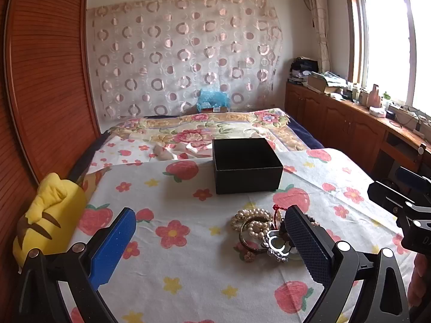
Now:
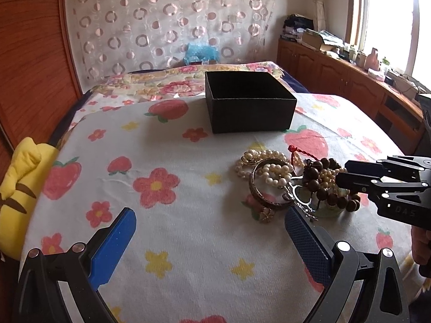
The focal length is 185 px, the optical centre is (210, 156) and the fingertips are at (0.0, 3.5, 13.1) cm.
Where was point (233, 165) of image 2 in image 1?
[229, 221]
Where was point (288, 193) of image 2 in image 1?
[265, 243]
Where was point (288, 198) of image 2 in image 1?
[264, 246]
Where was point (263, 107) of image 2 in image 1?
[255, 175]
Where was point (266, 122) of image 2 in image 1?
[258, 186]
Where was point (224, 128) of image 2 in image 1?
[225, 190]
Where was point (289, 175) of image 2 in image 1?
[267, 230]
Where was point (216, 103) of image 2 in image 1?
[219, 173]
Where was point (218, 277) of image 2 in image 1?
[212, 296]
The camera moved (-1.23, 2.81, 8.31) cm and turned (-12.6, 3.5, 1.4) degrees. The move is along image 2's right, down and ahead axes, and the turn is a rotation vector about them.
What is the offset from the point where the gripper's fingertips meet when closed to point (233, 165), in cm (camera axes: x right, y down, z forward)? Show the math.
Match in image 1: (229, 221)
Lens distortion: too large to triangulate
Depth by eye ≈ 22.1 cm
Right of the camera = (x - centre x) × depth / focal length = (233 - 210) × 22.1 / 185 = 2.7 cm
Down from the camera = (y - centre y) × depth / focal length = (165 - 156) × 22.1 / 185 = 1.1 cm
Offset = (right, down, depth) - fingertips = (2.7, 1.1, 22.1) - (0.0, 3.5, 13.1) = (2.7, -2.4, 9.0) cm
Would the fingertips close on that exact spot? no
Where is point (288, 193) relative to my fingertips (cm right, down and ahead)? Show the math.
Match in image 1: (265, 243)
Lens distortion: noticeable, but triangulation still works here
Corrected for the turn = (265, 243) rotated by (12.6, -3.5, -1.4) degrees = (251, 195)
Shift in x = 251 - 288 = -37 px
Pixels from centre = 251 - 210 = 41 px
Depth = (focal length × move right - pixels from centre × move ahead) / shift = (185 × (-1.23) - 41 × 8.31) / (-37) = (-227.55 - 340.71) / (-37) = -568.26 / (-37) = 15.4 cm
Right of the camera ≈ 7.1 cm
Down from the camera ≈ 3.4 cm
Offset = (right, down, depth) - fingertips = (7.1, 3.4, 15.4) - (0.0, 3.5, 13.1) = (7.1, -0.1, 2.3) cm
Would the fingertips close on that exact spot? no
